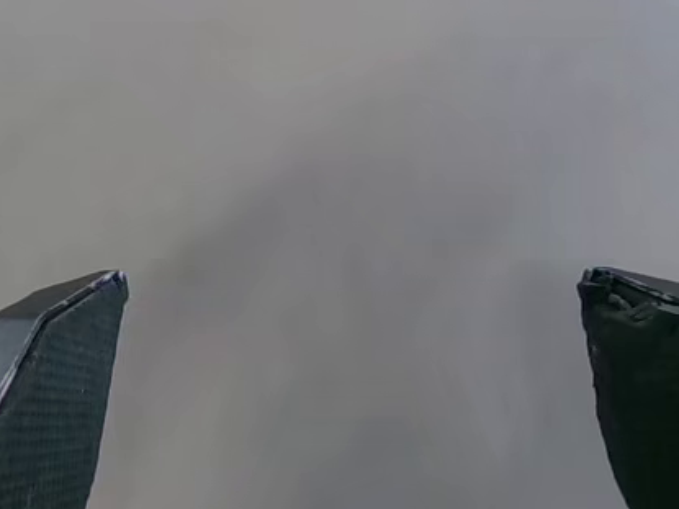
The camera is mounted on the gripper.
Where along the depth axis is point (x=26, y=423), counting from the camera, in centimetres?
6.5 cm
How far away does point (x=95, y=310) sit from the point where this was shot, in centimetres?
8.8 cm
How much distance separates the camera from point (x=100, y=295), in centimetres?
9.1 cm
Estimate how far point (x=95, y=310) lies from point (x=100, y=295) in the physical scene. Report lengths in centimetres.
0.3 cm
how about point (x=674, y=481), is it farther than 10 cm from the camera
no
